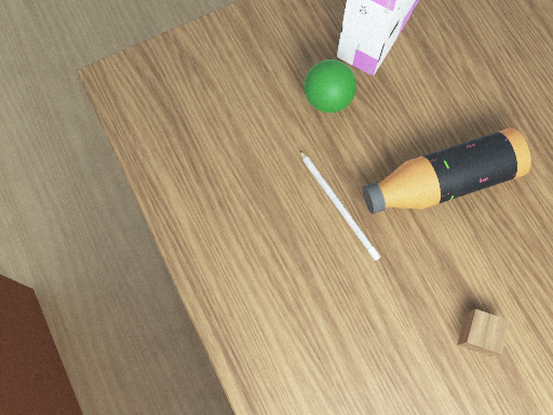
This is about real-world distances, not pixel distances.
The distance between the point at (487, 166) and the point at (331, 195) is 16 centimeters.
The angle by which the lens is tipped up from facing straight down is 17°.
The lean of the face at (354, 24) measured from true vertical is 0°.
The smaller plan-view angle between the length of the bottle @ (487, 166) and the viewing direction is 71°.
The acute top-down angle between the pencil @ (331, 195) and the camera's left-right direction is 57°.
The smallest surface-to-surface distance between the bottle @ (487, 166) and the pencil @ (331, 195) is 2 centimeters.
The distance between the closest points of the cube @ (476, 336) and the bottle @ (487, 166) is 11 centimeters.
